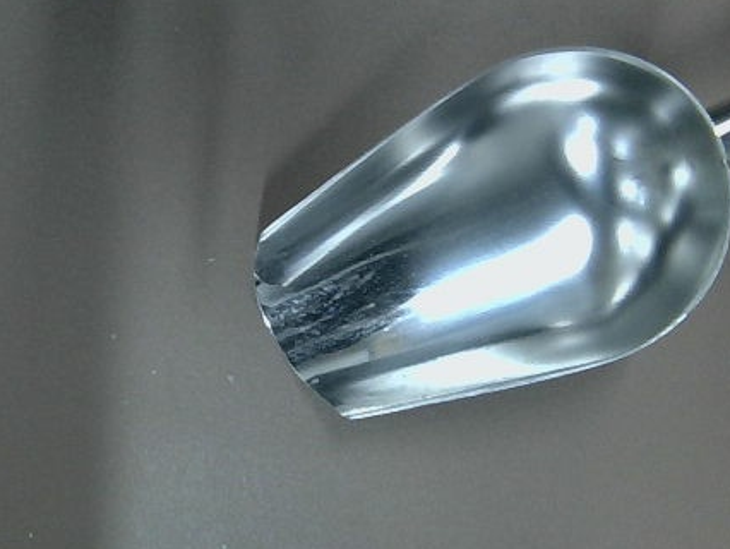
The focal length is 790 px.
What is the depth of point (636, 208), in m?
0.246
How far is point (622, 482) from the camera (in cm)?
28.9
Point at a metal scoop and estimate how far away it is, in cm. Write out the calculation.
Pixel: (533, 230)
Edges: (514, 59), (591, 365)
Size in pixels = √((591 - 514)² + (365 - 59)²) = 316 px
Actual size ≈ 9.7 cm
Distance from the camera = focal length × actual size / size in pixels = 790 × 9.7 / 316 = 24.2 cm
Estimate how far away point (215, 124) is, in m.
0.264
